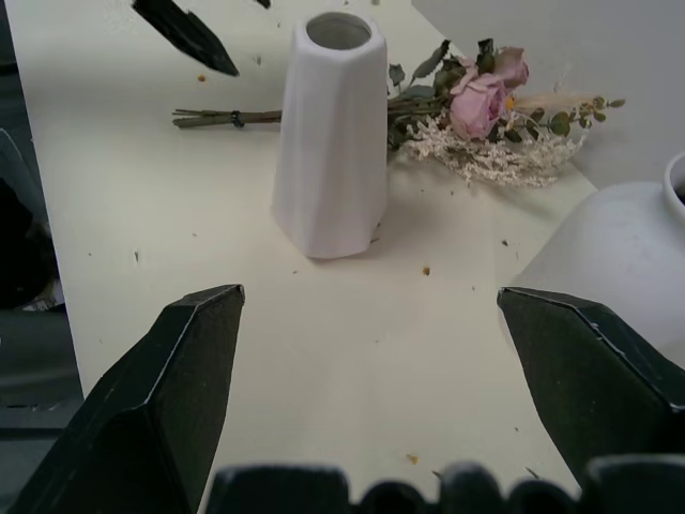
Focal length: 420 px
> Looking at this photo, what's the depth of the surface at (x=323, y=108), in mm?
Its depth is about 203 mm.
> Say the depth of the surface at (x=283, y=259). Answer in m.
About 0.297 m.
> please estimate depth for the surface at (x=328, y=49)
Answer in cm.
Around 18.7 cm.
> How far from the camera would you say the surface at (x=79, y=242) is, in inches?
Its depth is about 11.3 in.
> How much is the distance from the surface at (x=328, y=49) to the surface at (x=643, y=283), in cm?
They're about 17.1 cm apart.
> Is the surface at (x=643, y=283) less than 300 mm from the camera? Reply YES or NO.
YES.
